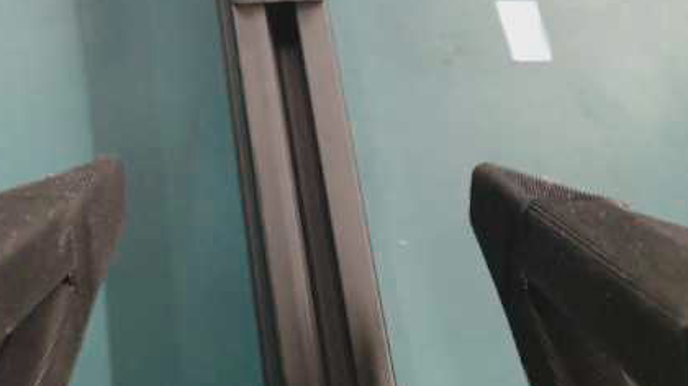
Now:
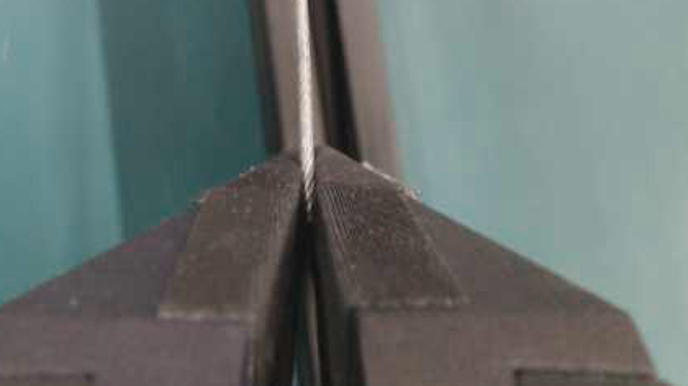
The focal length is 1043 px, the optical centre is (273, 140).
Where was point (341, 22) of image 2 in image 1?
[334, 225]
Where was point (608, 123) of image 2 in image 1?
hidden
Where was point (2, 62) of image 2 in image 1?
hidden
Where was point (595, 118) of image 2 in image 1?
hidden
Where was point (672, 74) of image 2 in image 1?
hidden
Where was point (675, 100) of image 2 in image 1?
hidden
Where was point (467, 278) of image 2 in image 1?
on the gripper
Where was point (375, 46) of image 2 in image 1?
[366, 248]
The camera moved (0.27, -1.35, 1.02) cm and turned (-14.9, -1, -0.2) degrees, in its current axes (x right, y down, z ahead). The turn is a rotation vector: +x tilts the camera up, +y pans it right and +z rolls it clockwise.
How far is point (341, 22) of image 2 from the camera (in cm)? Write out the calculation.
Same point in image 1: (334, 225)
Lens distortion: small
Corrected for the turn = (334, 225) rotated by (14.9, 1, 0.2) degrees = (353, -48)
Parallax in y = -48 - 22 = -70 px
Pixels from centre = -48 - 140 = -188 px
Depth = (focal length × move down - pixels from centre × move ahead) / parallax = (1043 × (-1.35) - (-188) × 1.02) / (-70) = (-1408.05 - (-191.76)) / (-70) = -1216.29 / (-70) = 17.4 cm
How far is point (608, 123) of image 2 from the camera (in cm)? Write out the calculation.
Same point in image 1: hidden, so can't triangulate
Estimated depth ≈ 21.7 cm
